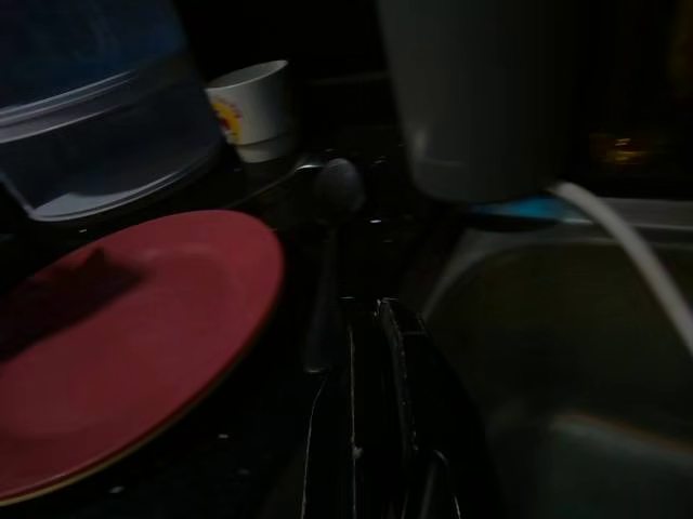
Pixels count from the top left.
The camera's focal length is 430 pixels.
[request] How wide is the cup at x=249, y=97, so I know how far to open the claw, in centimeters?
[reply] 7.0 cm
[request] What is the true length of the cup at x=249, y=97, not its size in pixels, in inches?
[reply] 3.9 in
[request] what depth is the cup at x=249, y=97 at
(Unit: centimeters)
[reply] 40.0 cm
